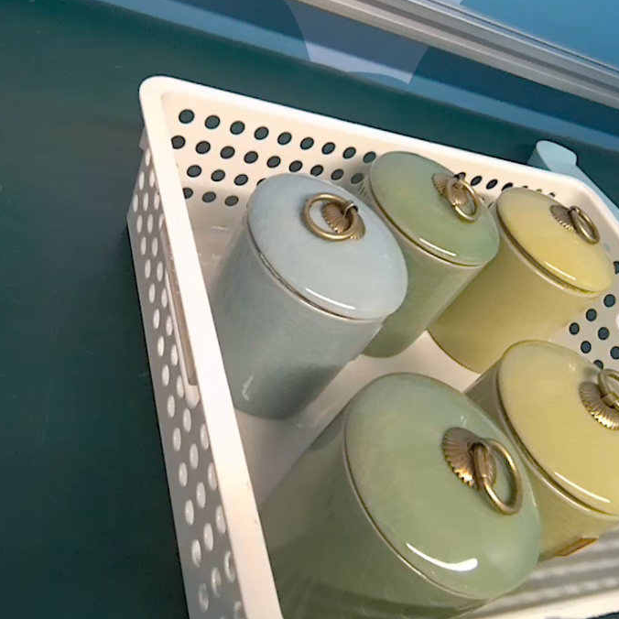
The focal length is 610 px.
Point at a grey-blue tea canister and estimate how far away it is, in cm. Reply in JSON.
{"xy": [312, 275], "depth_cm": 24.3}
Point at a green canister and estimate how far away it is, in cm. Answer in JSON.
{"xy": [397, 519], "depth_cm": 18.9}
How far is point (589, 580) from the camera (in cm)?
31.8
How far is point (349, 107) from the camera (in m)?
0.537
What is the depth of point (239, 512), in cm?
17.3
